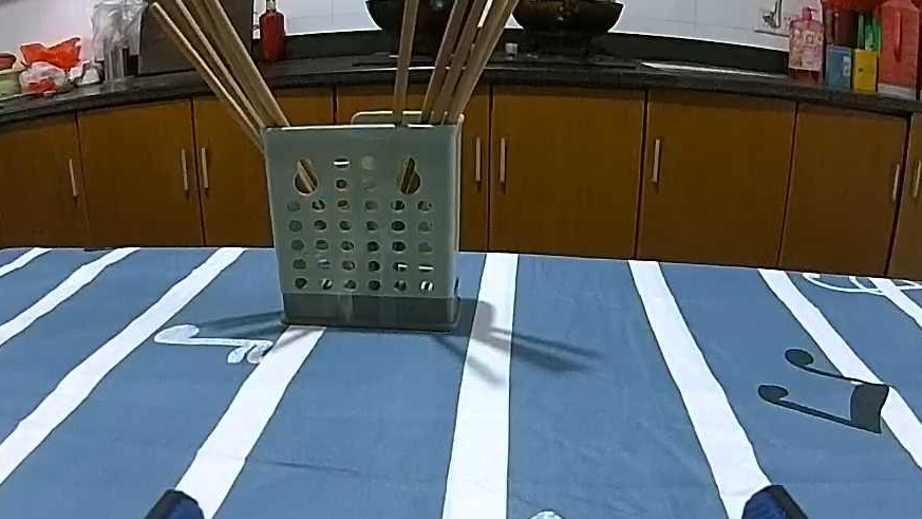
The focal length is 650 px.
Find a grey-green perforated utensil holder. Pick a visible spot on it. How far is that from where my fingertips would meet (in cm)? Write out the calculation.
Where the fingertips would meet: at (481, 496), depth ≈ 12.9 cm
Grey-green perforated utensil holder: at (363, 198), depth ≈ 41.7 cm
Ahead = object depth - fingertip depth = 41.7 - 12.9 = 28.8 cm
Right of the fingertips ≈ -7.5 cm
Down from the fingertips ≈ -11.4 cm
Total distance = √(ahead² + right² + down²) = √(28.8² + (-7.5)² + (-11.4)²) = 31.9 cm
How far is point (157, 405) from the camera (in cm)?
35.2
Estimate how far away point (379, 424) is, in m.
0.34
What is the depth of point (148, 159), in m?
1.52
